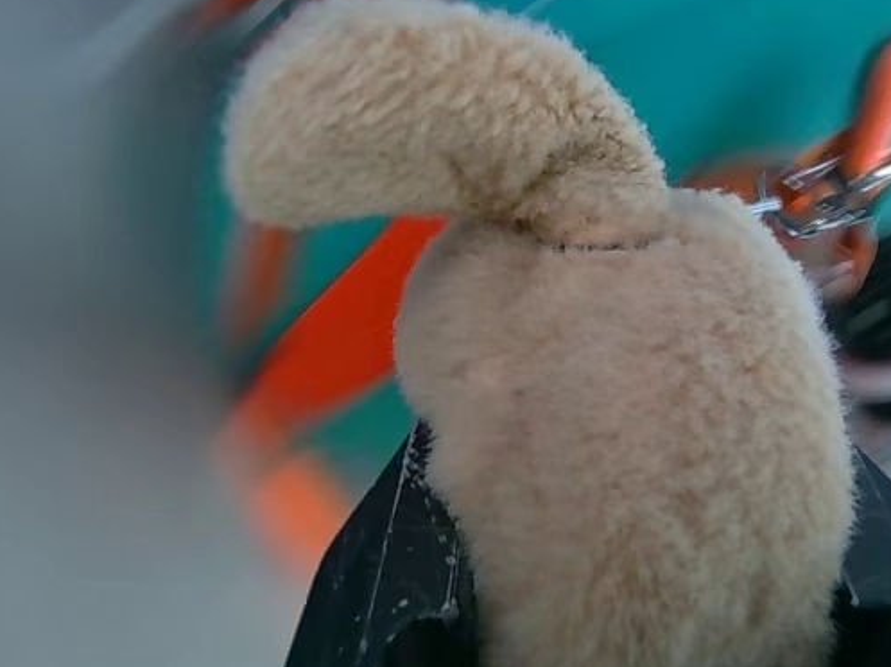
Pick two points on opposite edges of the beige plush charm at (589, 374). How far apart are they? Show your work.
True size ≈ 4.0 cm
Opposite edges: (432, 452), (800, 270)
Size in the image = √((800 - 432)² + (452 - 270)²) = 411 px
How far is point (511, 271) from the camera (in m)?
0.069
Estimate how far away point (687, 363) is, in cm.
6.1
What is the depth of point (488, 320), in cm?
6.8
